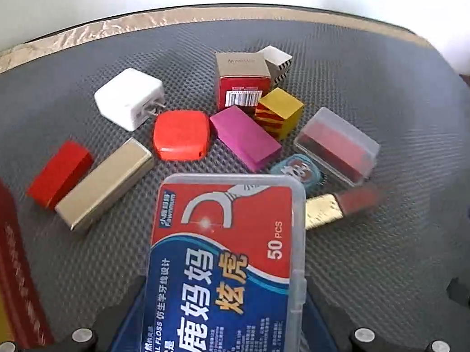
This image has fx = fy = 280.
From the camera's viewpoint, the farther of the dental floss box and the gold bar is the gold bar.
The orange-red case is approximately 4 centimetres in width.
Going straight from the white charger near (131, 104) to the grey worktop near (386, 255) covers 23 centimetres.
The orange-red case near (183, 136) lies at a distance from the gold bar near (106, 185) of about 7 centimetres.
